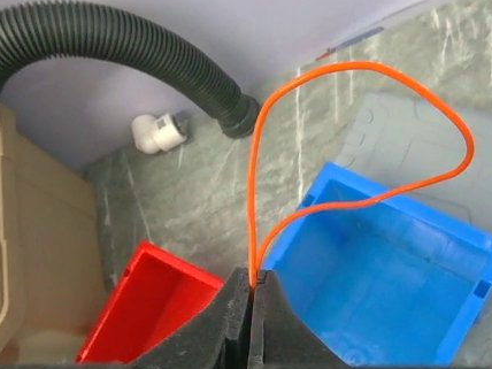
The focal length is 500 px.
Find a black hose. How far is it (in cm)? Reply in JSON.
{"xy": [32, 32], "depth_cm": 39.6}
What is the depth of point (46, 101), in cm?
54.5
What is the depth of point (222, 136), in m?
0.59
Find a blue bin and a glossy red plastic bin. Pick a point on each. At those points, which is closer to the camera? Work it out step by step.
Blue bin: pixel (387, 269), depth ≈ 46.2 cm
Glossy red plastic bin: pixel (164, 291), depth ≈ 51.8 cm
Comparison: 46.2 < 51.8
Answer: blue bin
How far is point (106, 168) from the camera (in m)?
0.63
